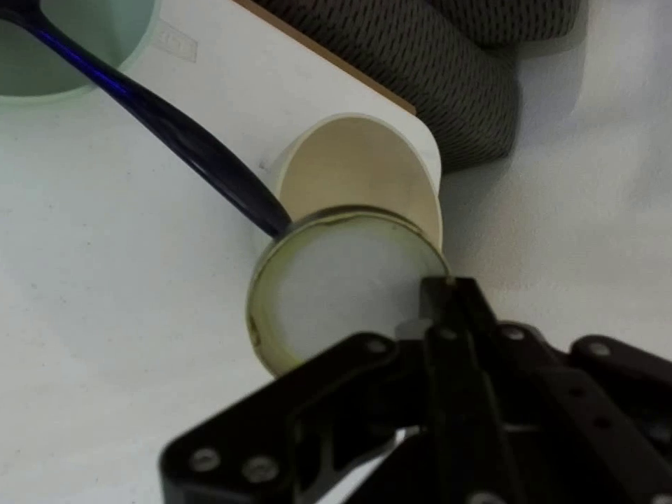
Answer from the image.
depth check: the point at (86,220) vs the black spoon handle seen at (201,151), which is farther point at (86,220)
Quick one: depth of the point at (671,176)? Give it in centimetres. 55.3
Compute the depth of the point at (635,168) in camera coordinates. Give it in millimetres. 582
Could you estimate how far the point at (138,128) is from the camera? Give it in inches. 12.7
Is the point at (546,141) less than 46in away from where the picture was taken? yes
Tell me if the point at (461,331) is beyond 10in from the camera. no
